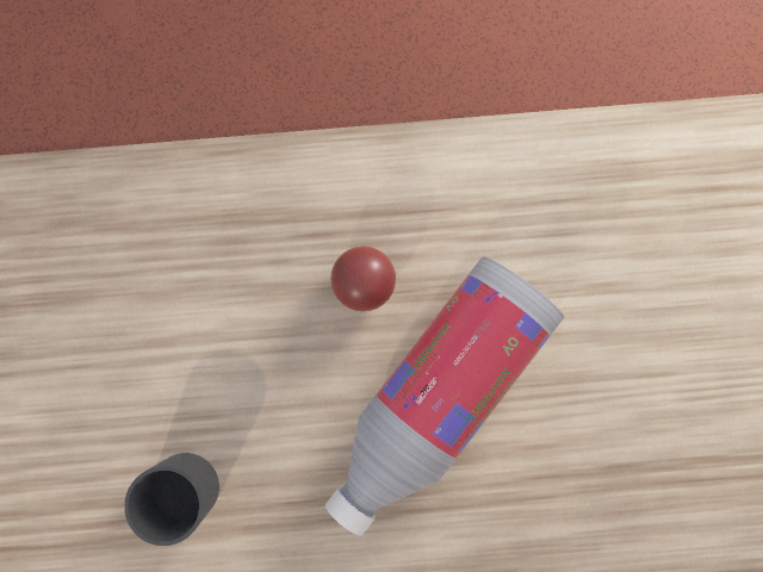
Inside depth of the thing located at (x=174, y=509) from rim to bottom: 45 millimetres
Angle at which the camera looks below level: 88°
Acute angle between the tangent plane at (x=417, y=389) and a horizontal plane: 30°
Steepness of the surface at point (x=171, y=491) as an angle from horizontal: 0°
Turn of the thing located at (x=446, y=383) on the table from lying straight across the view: 52°
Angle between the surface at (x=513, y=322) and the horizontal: 8°
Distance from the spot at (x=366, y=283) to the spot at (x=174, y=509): 202 millimetres
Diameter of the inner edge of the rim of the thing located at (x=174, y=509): 43 millimetres
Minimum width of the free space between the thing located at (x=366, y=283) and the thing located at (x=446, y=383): 31 millimetres
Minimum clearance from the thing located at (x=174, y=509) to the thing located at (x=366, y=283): 140 millimetres
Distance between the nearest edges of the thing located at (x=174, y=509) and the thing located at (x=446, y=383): 74 millimetres
